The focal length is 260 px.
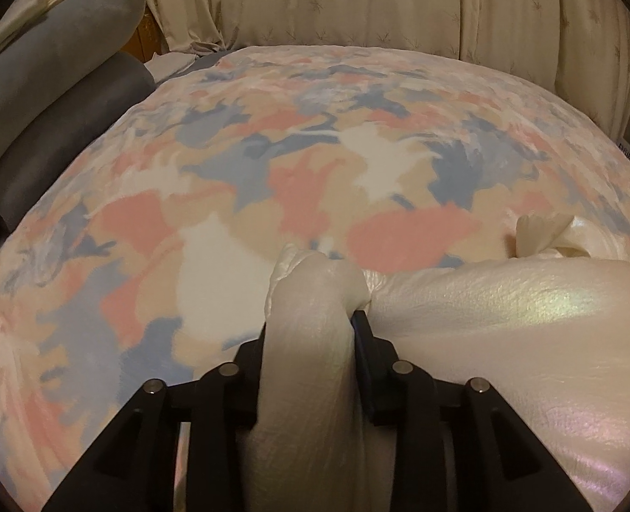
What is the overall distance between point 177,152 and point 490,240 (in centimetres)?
38.9

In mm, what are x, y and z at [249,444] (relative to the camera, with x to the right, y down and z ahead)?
(-20, 57, 62)

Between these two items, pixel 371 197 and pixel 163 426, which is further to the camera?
pixel 371 197

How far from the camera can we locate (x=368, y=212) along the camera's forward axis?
0.704 feet

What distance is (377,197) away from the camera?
0.23 metres

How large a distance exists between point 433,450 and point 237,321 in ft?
0.46

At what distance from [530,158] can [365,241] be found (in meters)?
0.33

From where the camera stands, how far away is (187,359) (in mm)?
145

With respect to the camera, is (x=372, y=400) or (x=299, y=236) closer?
(x=372, y=400)

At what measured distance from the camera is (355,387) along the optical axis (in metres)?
0.09

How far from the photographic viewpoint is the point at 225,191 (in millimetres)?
245

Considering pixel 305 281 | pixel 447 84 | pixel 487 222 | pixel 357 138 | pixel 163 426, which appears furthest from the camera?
pixel 447 84

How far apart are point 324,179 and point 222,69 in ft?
2.23

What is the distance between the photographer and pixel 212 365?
143 mm

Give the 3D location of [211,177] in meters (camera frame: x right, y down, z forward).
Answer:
(-0.114, -0.085, 0.262)

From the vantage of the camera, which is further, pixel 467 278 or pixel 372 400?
pixel 467 278

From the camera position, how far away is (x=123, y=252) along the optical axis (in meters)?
0.20

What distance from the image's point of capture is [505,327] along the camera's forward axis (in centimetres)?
12.0

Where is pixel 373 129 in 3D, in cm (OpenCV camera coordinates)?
(7.6, -16.6, 30.8)

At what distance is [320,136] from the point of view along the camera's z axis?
29.9 centimetres

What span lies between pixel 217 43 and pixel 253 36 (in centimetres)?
22.2

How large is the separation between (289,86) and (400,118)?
0.25 m

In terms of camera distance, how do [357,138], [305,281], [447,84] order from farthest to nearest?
[447,84] → [357,138] → [305,281]
